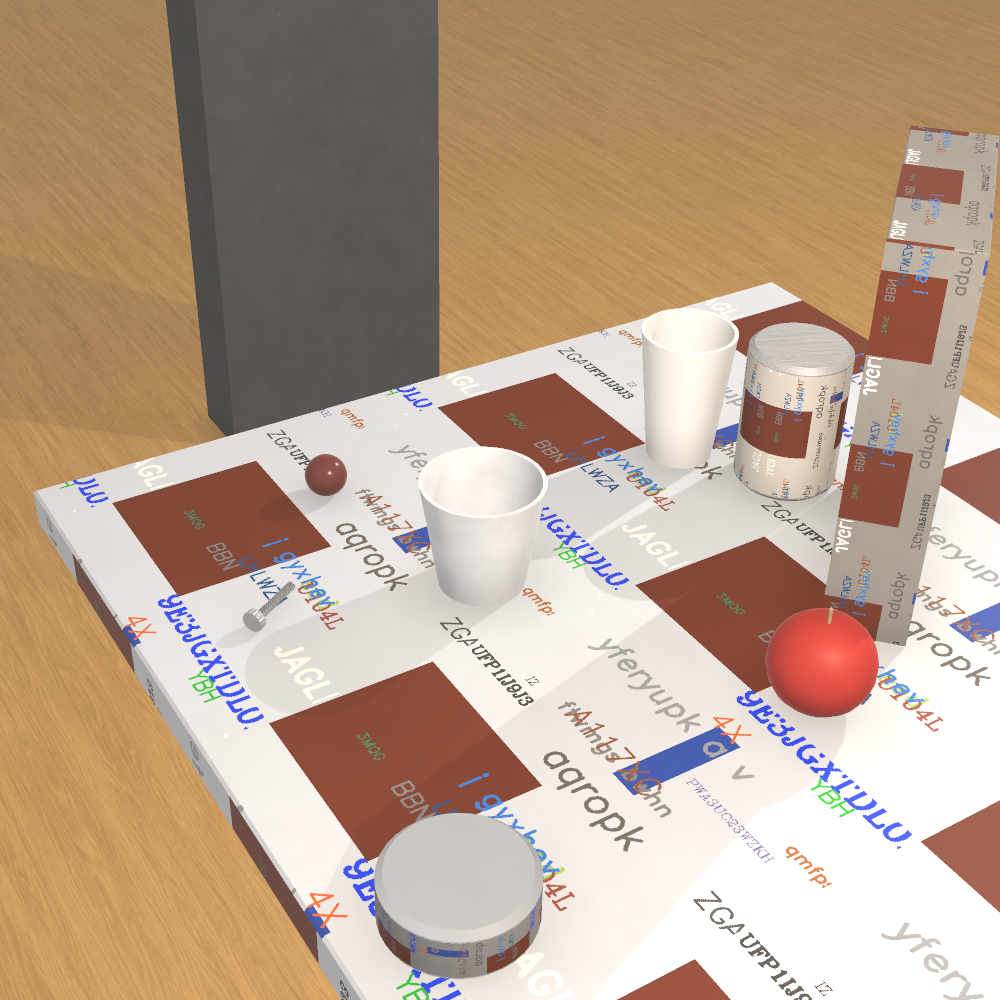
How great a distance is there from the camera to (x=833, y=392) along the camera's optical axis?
3.478ft

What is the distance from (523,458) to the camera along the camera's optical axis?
3.297 ft

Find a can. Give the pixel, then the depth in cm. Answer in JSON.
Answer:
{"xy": [458, 895], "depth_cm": 75.5}

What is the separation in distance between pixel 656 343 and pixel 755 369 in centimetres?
7.2

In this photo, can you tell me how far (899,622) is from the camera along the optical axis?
0.966m

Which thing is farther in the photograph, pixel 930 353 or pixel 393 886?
pixel 930 353

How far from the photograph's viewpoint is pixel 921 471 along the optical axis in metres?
0.904

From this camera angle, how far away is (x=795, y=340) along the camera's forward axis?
3.543 feet

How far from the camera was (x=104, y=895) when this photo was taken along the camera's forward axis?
1.777 meters

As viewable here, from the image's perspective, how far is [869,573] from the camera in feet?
3.127

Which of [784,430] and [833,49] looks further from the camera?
[833,49]

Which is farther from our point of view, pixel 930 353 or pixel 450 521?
pixel 450 521

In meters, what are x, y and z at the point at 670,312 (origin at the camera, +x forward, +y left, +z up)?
(1.130, -0.125, 0.138)

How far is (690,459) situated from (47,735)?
1174mm

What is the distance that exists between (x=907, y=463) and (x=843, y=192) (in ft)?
9.071

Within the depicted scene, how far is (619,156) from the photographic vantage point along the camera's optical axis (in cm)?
368.2

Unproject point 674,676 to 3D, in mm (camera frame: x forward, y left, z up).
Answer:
(948, -108, -109)

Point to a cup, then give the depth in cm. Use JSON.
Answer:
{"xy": [480, 543], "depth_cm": 96.2}

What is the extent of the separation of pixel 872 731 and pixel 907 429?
0.589 ft
